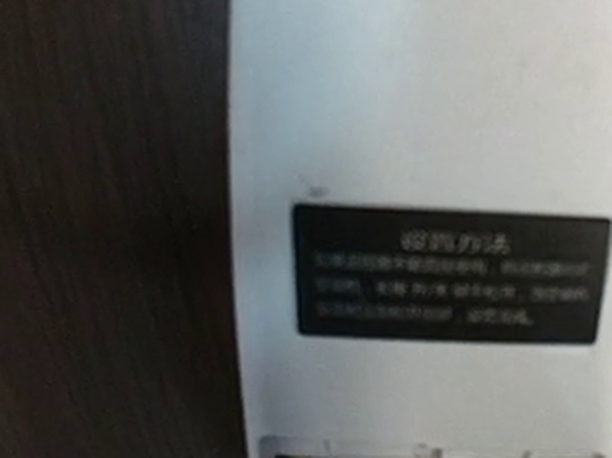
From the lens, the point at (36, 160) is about 11 centimetres away.
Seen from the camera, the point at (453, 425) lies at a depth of 8 centimetres.
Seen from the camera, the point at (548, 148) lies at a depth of 7 centimetres.
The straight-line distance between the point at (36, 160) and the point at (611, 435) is 10 centimetres.
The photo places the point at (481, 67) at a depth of 7 centimetres.
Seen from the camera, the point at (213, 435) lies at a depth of 11 centimetres.
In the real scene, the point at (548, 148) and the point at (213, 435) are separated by 8 centimetres, point to point.
